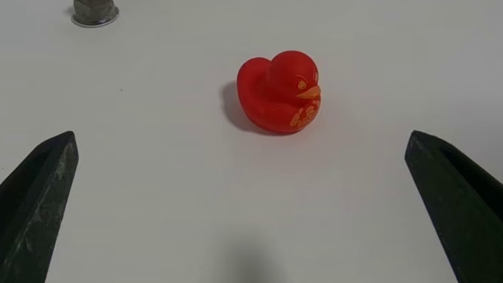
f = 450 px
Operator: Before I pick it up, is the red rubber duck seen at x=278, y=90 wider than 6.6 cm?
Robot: No.
